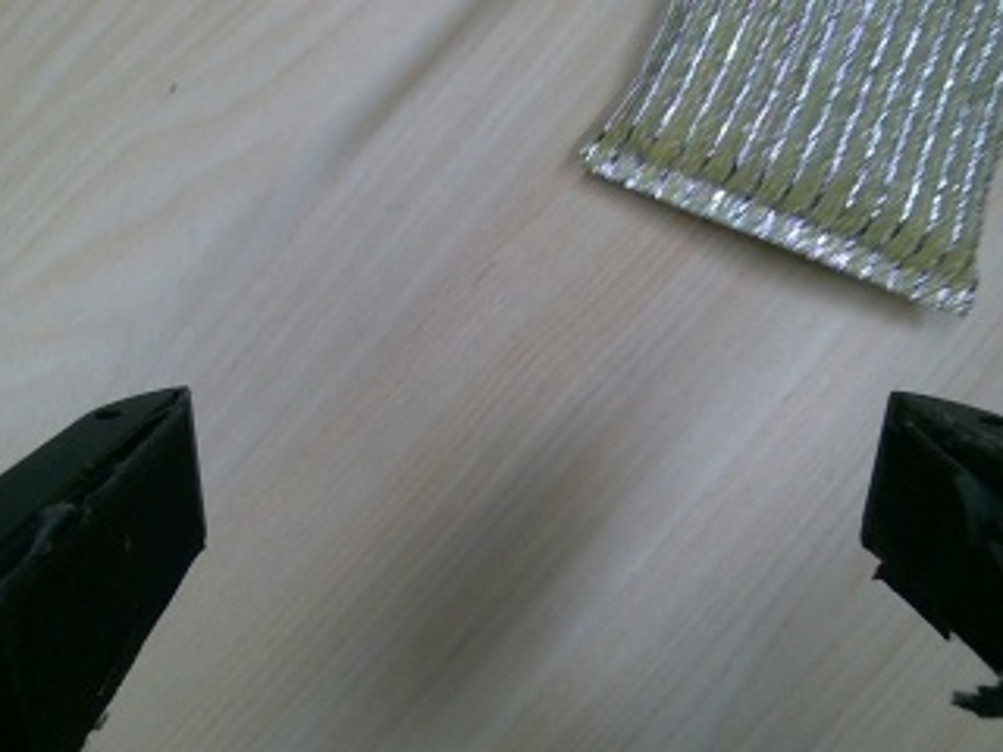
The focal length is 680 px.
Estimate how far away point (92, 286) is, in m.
0.16
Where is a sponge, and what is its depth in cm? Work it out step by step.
Location: (822, 126)
Opposite edges: (648, 59), (998, 155)
Size in the image = sqrt((998 - 648)**2 + (155 - 59)**2) = 363 px
Actual size ~ 9.0 cm
Depth = focal length * actual size / size in the image = 680 * 9.0 / 363 = 16.9 cm
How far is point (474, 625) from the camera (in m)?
0.15
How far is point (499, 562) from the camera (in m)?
0.15
